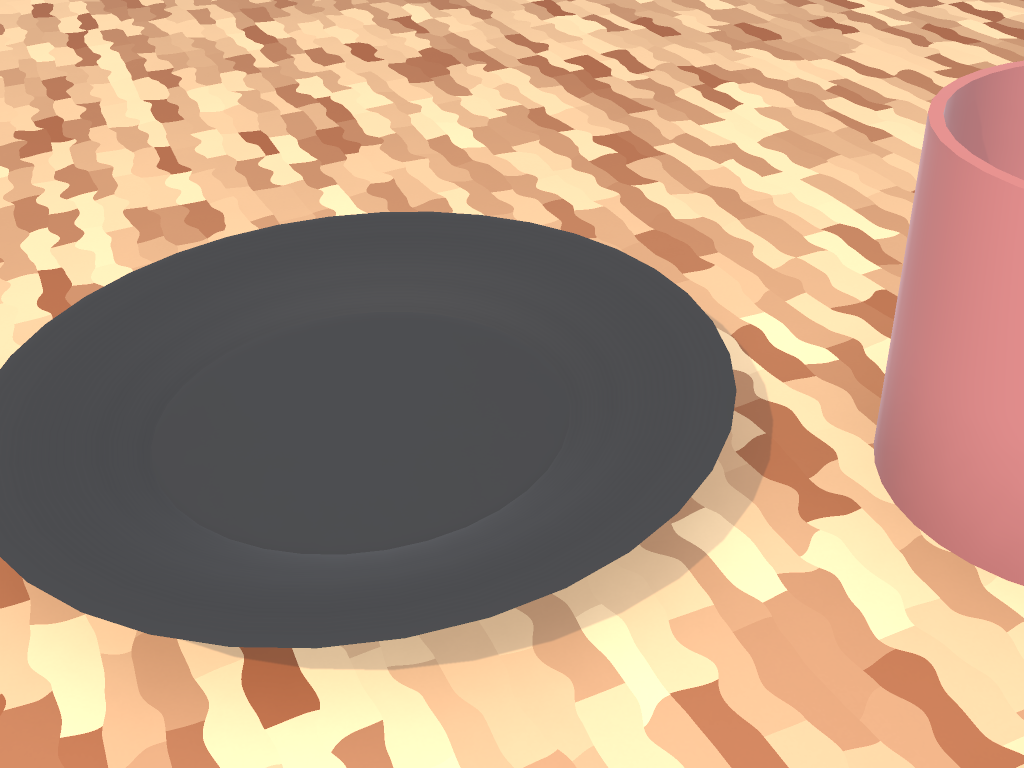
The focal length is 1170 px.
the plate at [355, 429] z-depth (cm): 29.4
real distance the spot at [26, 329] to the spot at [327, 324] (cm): 9.3
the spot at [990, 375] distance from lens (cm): 22.9
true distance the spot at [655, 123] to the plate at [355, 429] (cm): 23.1
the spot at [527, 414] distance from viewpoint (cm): 29.7
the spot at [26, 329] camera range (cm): 35.1
